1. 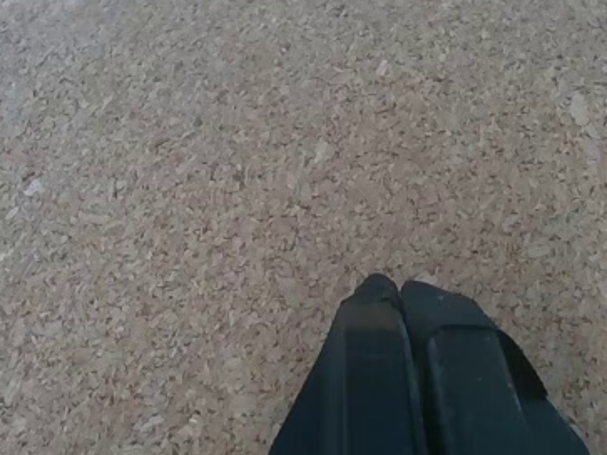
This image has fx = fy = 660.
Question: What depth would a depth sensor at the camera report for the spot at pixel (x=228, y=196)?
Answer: 12.6 centimeters.

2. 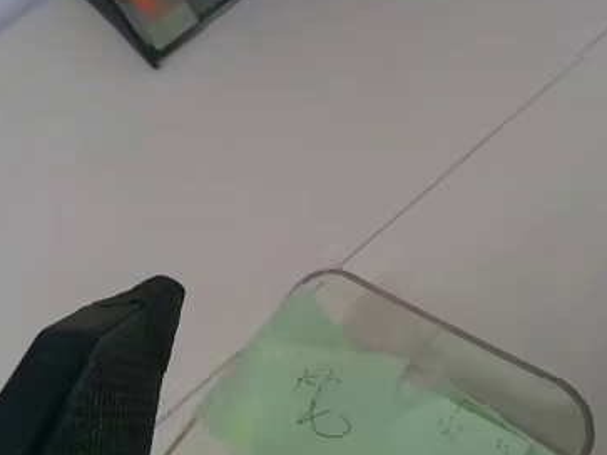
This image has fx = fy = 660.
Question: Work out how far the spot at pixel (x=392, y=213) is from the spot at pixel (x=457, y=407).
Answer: 10.4 centimeters.

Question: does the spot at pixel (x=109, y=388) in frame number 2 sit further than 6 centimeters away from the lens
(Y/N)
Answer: Y.

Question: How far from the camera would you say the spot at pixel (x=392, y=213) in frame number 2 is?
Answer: 28.8 centimeters.

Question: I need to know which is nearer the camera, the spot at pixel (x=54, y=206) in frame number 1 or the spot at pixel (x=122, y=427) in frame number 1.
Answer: The spot at pixel (x=122, y=427) in frame number 1.

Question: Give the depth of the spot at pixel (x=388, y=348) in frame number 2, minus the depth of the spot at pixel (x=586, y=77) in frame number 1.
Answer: 12.6 centimeters.

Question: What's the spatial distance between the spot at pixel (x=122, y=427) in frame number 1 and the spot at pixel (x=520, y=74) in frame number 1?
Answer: 9.7 centimeters.

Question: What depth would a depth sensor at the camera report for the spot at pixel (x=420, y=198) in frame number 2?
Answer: 28.6 centimeters.

